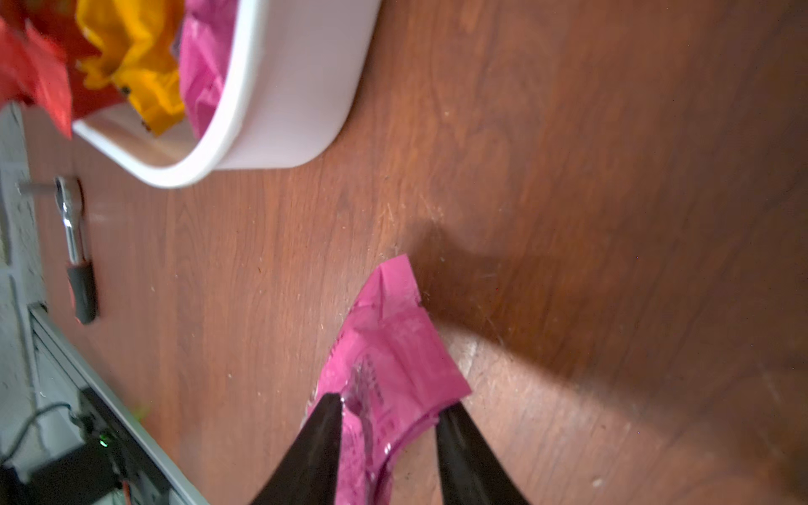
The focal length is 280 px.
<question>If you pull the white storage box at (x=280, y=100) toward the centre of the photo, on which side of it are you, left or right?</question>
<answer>right</answer>
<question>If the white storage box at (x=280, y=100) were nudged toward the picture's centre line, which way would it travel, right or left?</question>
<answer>right</answer>
